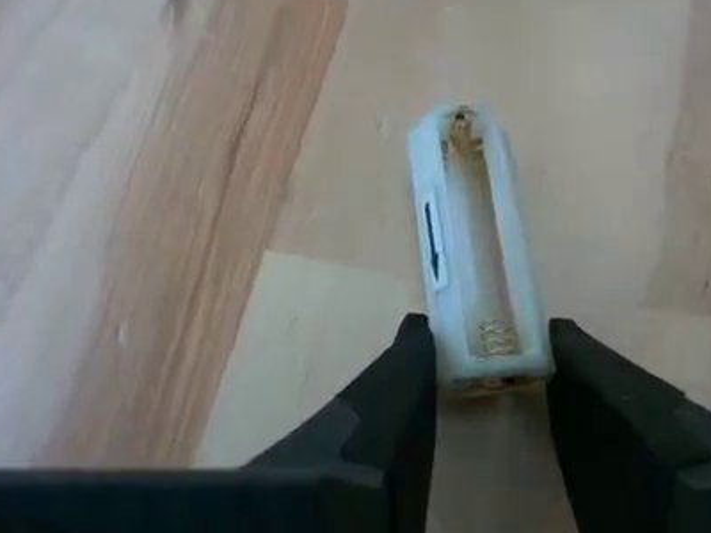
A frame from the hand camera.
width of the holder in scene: 20 mm
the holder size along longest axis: 55 mm
